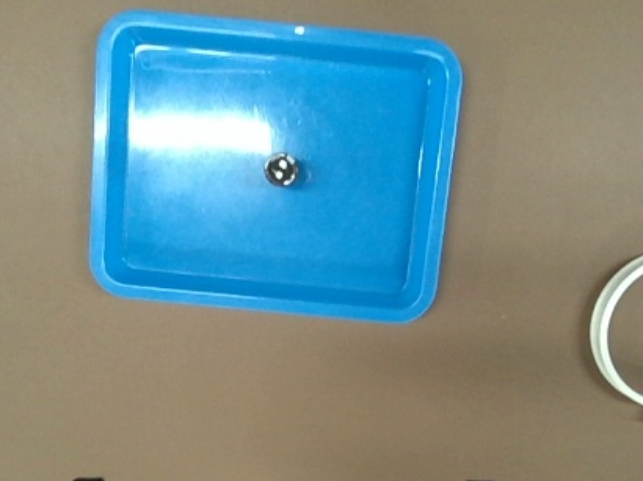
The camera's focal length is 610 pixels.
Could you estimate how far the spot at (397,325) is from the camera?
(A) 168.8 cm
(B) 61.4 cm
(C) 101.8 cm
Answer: (B)
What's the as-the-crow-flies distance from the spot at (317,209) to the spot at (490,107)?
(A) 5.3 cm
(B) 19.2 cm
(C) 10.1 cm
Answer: (B)
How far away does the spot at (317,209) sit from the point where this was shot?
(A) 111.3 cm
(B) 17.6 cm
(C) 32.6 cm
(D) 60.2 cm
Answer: (D)
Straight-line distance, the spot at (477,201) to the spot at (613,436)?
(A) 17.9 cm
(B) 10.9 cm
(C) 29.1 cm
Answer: (C)
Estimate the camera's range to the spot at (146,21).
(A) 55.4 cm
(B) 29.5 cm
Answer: (A)
